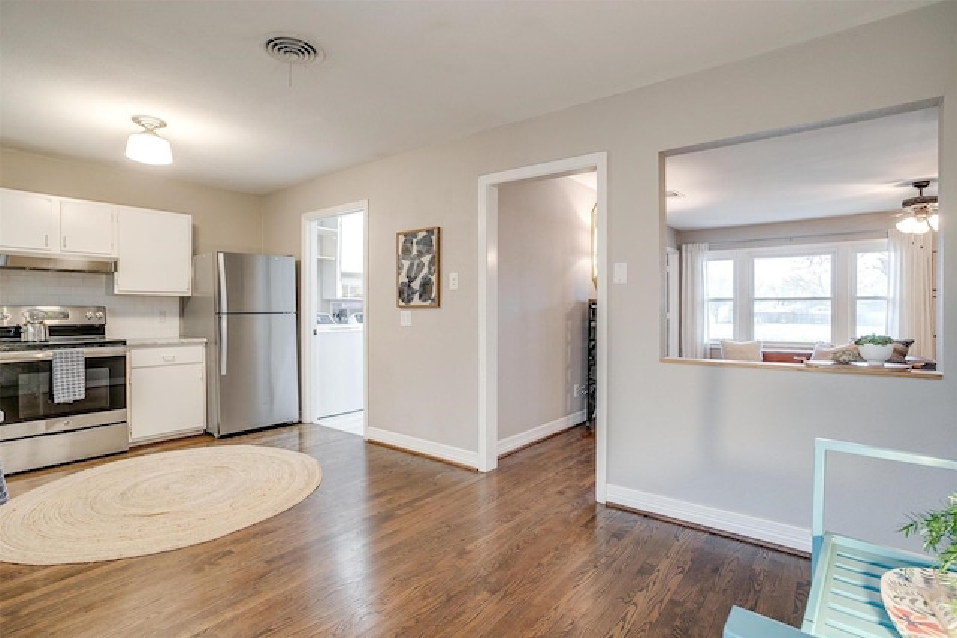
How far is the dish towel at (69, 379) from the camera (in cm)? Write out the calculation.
Edge pixels: (67, 349), (69, 404)
Actual size ≈ 39.2 cm
Size in pixels = √((69 - 67)² + (404 - 349)²) = 55 px
Focal length ≈ 480 px
Distance = focal length · actual size / size in pixels = 480 · 39.2 / 55 = 342.1 cm
